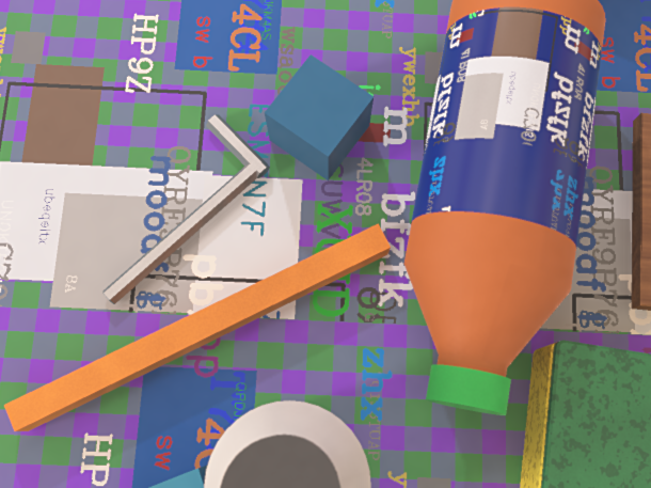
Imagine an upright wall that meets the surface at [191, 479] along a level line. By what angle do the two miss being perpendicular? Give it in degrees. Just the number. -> 0
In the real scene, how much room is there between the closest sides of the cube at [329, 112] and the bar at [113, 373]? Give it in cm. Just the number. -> 3.0
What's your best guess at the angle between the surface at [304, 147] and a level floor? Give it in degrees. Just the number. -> 90
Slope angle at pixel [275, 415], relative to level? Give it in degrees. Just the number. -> 66
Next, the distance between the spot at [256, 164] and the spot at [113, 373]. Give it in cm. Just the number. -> 10.4
